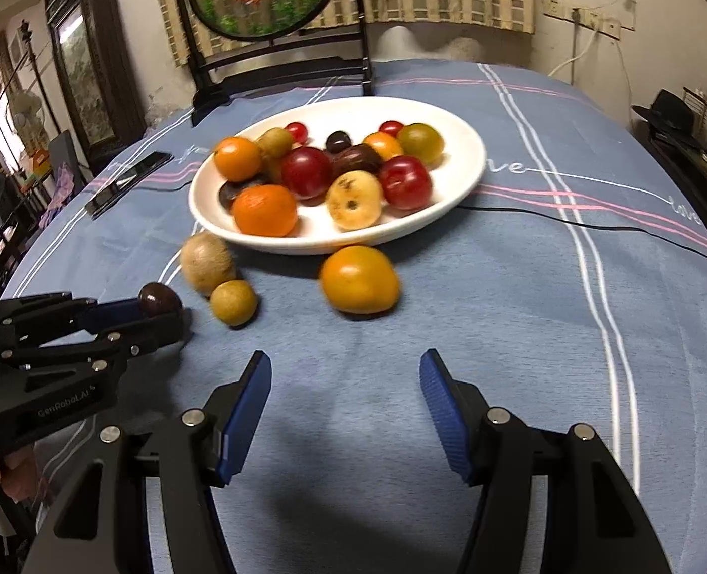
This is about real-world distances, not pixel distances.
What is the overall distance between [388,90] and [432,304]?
413 millimetres

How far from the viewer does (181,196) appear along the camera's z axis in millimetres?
288

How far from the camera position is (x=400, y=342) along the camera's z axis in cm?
15.6

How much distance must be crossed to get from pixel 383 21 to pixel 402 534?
124.4 cm

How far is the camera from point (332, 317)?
0.564 ft

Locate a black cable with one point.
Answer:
[577,224]

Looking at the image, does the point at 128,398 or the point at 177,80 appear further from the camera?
the point at 177,80

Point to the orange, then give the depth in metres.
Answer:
(359, 279), 0.152 metres

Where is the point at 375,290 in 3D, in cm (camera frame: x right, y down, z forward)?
(1.1, 0.2, 15.3)

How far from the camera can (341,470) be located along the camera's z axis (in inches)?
4.67

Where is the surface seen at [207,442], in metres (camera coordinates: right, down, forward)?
(-0.039, 0.042, 0.068)

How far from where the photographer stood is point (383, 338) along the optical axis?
0.159 metres

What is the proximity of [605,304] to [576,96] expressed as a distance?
486 mm

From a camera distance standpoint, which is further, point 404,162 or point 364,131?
point 364,131

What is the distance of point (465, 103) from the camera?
0.346 meters

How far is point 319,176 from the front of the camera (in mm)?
216

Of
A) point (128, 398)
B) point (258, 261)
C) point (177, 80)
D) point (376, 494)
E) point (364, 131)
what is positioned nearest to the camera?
point (376, 494)

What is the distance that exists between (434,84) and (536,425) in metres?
0.495

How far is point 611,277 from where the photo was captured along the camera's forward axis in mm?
155
